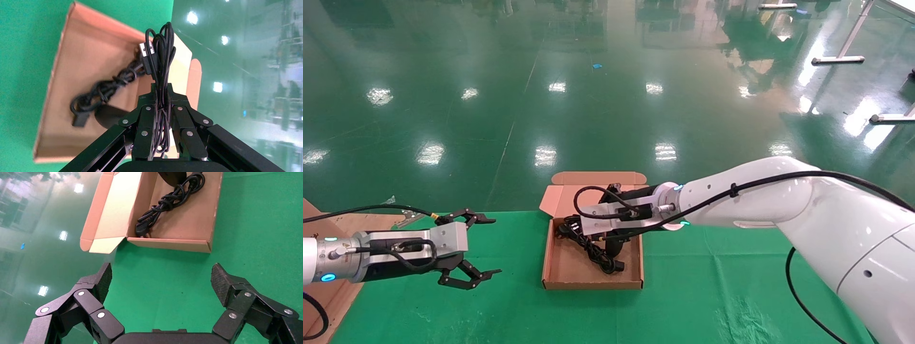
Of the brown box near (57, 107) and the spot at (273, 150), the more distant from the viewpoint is the spot at (273, 150).
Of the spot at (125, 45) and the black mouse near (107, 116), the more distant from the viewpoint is the spot at (125, 45).
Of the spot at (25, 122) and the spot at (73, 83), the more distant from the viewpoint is the spot at (73, 83).
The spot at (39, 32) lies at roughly 25.0 centimetres from the camera.
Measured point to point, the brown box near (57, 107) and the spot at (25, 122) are 4.7 centimetres apart.
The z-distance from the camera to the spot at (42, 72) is 25.3 centimetres.
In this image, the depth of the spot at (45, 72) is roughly 25.5 centimetres.
